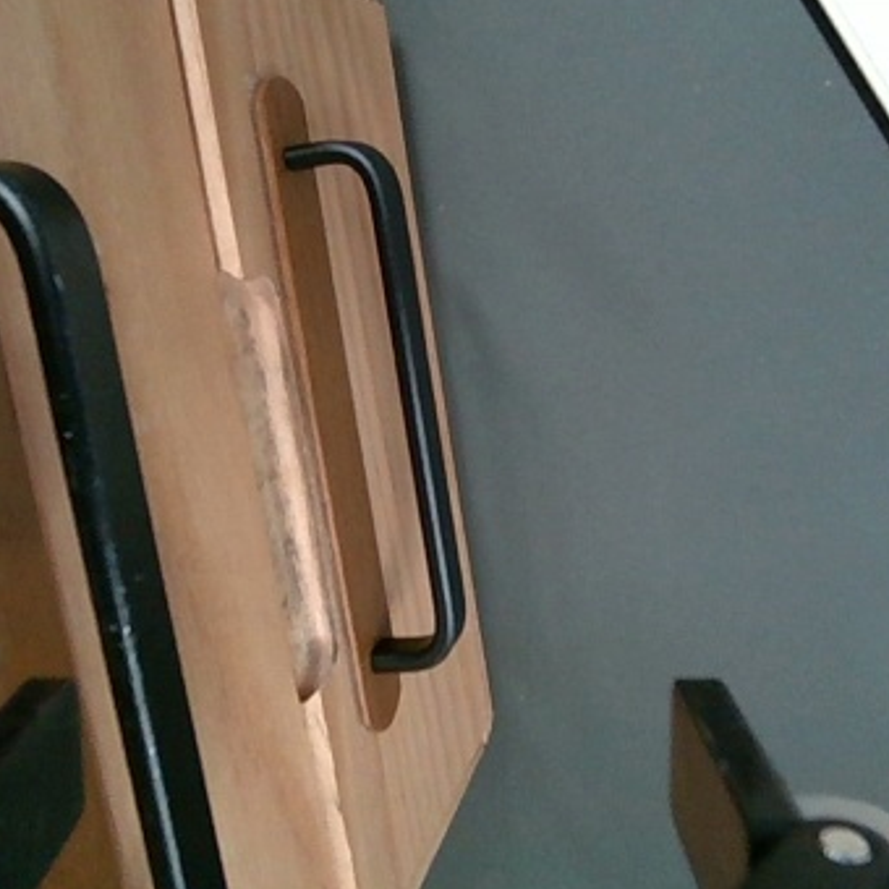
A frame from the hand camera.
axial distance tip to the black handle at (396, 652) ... 6.4 in
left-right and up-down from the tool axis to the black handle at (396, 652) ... 0.1 in left, 2.5 in down
